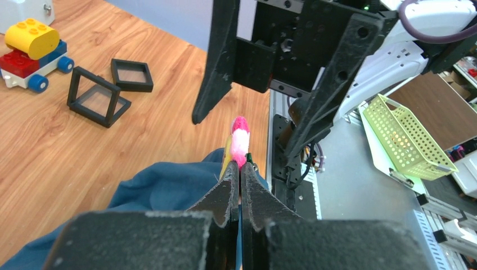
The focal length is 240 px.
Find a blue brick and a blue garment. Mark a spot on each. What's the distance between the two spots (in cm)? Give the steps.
Blue brick: at (60, 50), depth: about 40.8 cm
Blue garment: at (167, 187), depth: about 30.5 cm
Offset in the image plane: about 30.1 cm
Depth offset = 40.8 - 30.5 = 10.3 cm
Total distance = sqrt(offset in the image plane^2 + depth offset^2) = sqrt(30.1^2 + 10.3^2) = 31.8 cm
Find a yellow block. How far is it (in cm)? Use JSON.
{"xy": [32, 37], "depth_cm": 34.0}
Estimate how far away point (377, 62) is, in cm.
44.0
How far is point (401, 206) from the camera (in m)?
0.653
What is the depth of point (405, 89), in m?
3.475
